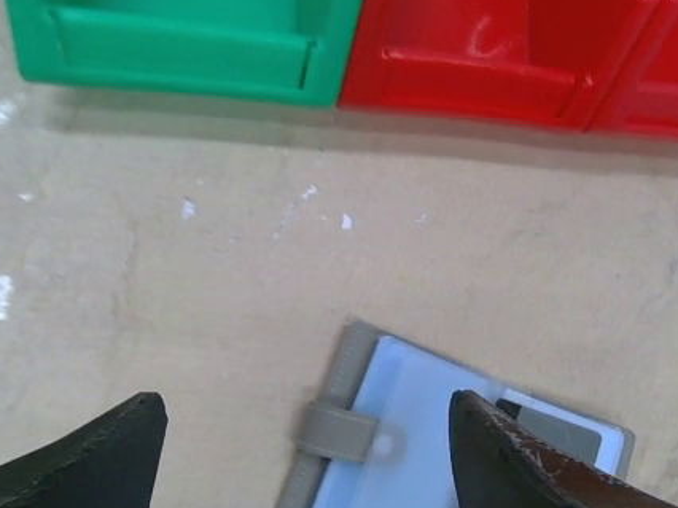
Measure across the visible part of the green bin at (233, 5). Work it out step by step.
Actual size ≈ 12.0 cm
Edges: (8, 9), (358, 9)
Size in the image = 358 - 8 = 350 px
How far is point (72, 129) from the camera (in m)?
0.254
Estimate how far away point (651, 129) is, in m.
0.294
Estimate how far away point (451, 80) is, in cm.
25.8
